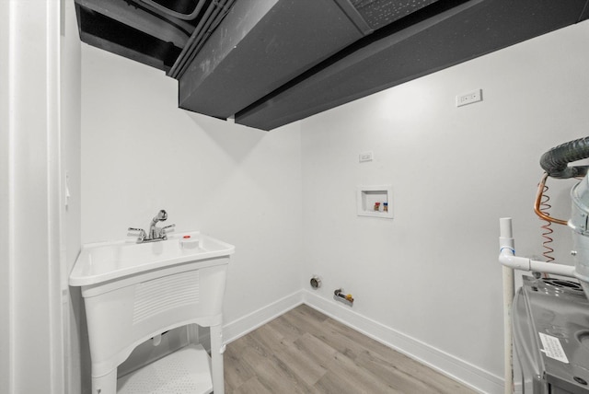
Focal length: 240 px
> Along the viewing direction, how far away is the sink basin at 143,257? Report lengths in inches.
36.0 inches
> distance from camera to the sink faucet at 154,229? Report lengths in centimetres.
97.2 centimetres
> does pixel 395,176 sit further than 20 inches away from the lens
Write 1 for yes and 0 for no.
1
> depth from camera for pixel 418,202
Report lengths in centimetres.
108.1 centimetres
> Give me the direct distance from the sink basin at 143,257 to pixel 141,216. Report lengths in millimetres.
172 millimetres
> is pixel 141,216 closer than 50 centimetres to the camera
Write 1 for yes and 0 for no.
0
